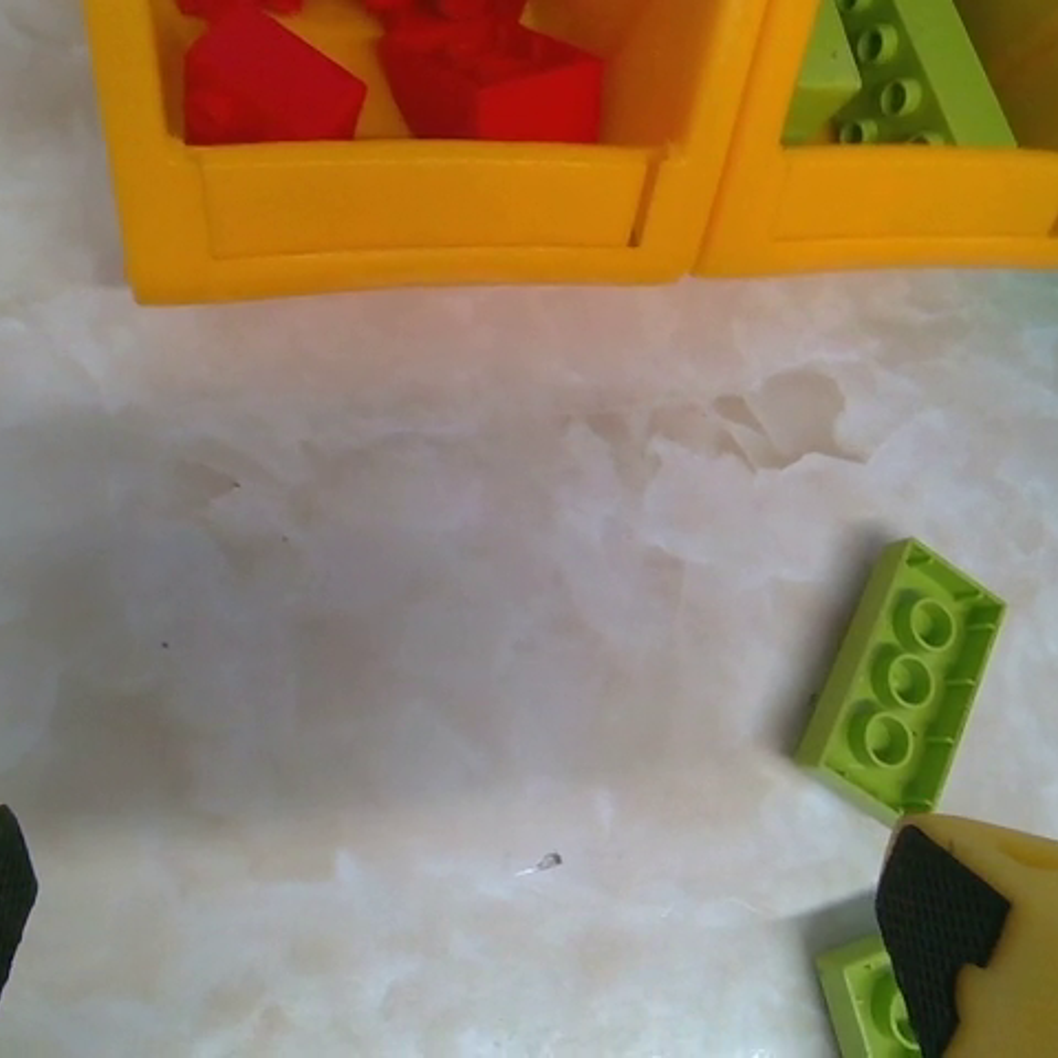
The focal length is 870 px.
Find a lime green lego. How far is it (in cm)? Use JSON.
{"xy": [882, 737], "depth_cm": 20.6}
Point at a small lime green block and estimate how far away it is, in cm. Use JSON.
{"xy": [871, 1026], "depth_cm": 18.7}
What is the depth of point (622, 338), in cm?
22.0
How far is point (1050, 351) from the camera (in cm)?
25.6
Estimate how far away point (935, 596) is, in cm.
21.8
